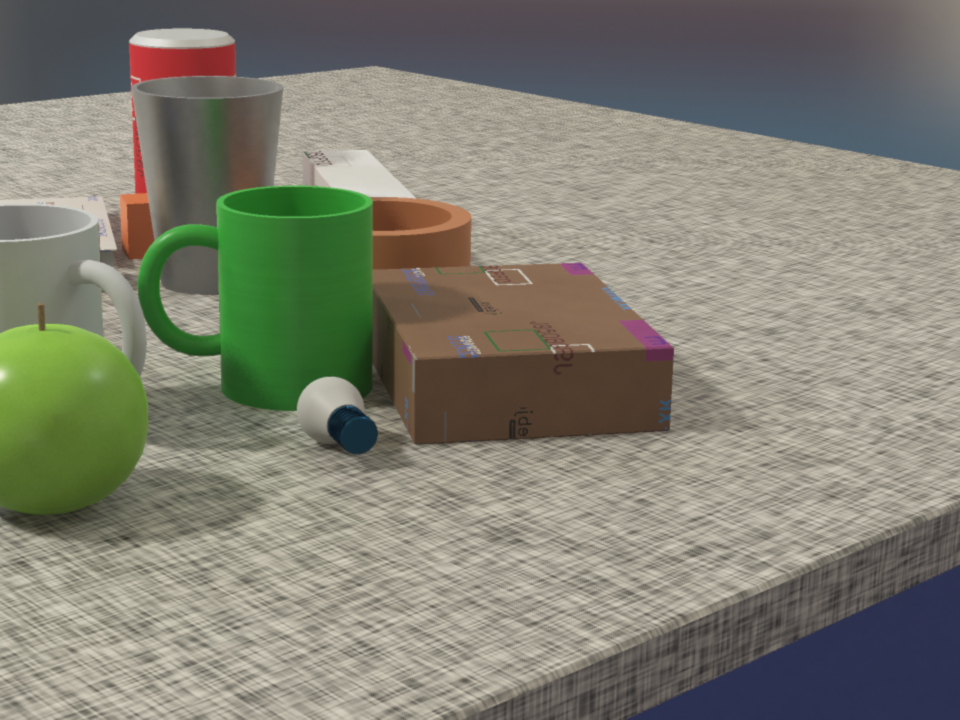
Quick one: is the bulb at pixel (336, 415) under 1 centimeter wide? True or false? false
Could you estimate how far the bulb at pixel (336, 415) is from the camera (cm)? 74.9 centimeters
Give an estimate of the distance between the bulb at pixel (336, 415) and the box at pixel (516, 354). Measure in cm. 8.3 centimeters
